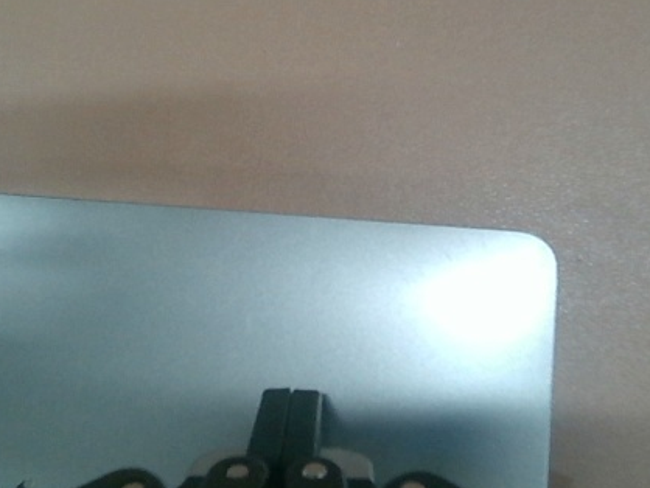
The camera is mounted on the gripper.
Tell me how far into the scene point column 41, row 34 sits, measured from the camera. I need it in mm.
approximately 228 mm
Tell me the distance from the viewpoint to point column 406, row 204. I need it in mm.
approximately 181 mm
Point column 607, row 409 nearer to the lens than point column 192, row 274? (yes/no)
yes
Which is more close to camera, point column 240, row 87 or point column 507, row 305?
point column 507, row 305
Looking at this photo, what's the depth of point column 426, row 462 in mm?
approximately 158 mm
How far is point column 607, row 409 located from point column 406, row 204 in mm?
approximately 78 mm
